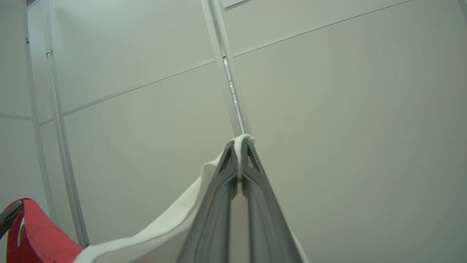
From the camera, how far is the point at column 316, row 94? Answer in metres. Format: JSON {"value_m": 0.551}
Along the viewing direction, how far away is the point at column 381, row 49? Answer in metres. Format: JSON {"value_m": 0.510}
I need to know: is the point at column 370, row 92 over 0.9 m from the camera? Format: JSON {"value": false}
